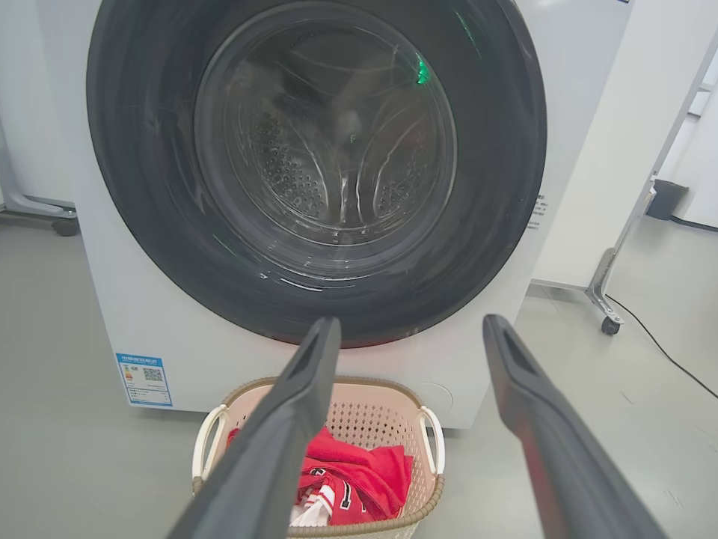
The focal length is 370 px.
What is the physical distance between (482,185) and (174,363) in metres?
0.50

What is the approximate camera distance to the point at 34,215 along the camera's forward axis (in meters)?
1.07

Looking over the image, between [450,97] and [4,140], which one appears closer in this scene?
[450,97]

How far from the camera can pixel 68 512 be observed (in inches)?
17.59

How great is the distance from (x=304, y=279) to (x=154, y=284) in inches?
7.86

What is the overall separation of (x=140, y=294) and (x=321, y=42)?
1.276 feet

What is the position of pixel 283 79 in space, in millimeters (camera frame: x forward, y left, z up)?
(423, 81, 210)

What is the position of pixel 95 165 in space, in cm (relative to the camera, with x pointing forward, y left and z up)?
(43.2, 28.6, 11.4)

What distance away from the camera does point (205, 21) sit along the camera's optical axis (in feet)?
1.19

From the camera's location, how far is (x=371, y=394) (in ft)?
1.75

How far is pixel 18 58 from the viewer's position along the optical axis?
2.988ft

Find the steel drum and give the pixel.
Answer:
(330, 165)

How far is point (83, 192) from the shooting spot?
1.470 ft

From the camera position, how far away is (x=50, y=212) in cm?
109.0

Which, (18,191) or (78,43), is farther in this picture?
(18,191)

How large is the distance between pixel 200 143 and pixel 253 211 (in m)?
0.09

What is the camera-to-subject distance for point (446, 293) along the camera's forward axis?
444 millimetres
